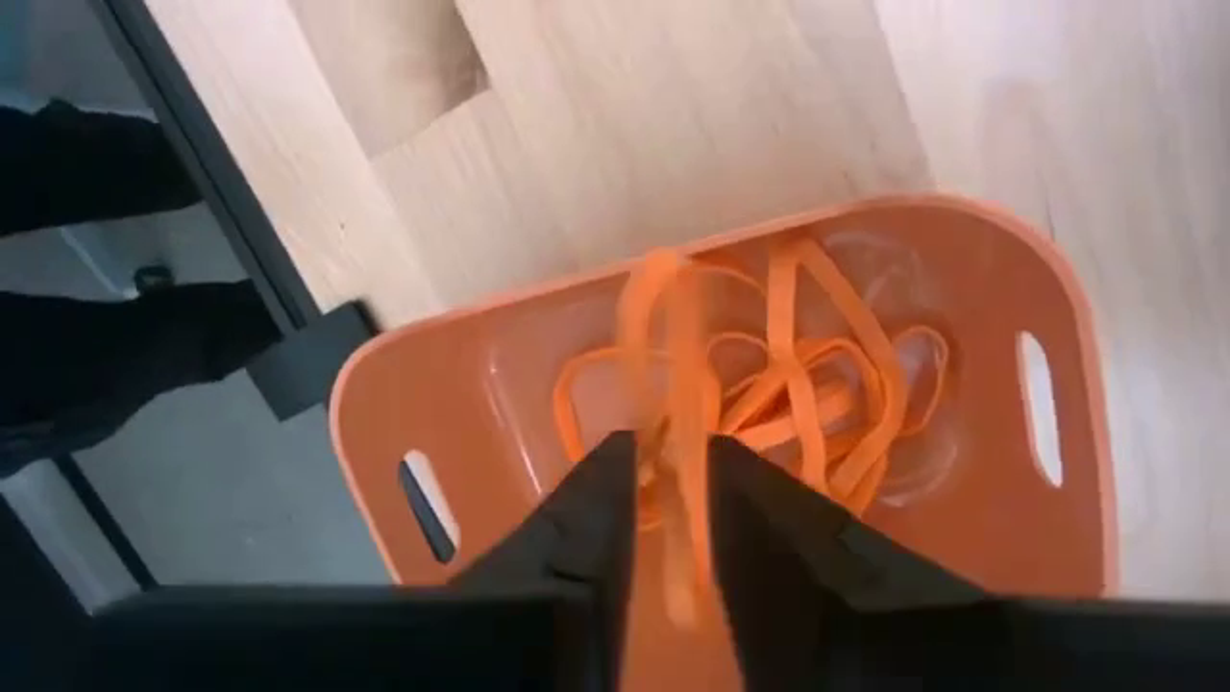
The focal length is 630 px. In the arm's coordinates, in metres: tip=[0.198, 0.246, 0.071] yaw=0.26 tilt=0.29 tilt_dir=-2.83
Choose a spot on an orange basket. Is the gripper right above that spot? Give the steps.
Orange basket: at (442, 393)
Spot straight below the gripper: (726, 337)
Gap right in the image: about -0.077 m
Gap up in the image: about -0.020 m
Image right, in the arm's axes = (cos(yaw), sin(yaw)) = (cos(0.26), sin(0.26)) = (0.966, 0.257)
Image up, in the arm's axes = (-sin(yaw), cos(yaw)) = (-0.257, 0.966)
Move = gap right * image right + gap up * image up = -0.077 * (0.966, 0.257) + (-0.020) * (-0.257, 0.966) = (-0.069, -0.039) m
Target = tip + move = (0.198, 0.246) + (-0.069, -0.039) = (0.129, 0.207) m
Distance to move = sqrt((-0.069)^2 + (-0.039)^2) = 0.079 m
Lined up (within 0.02 m)? 0.079 >= 0.02, so no
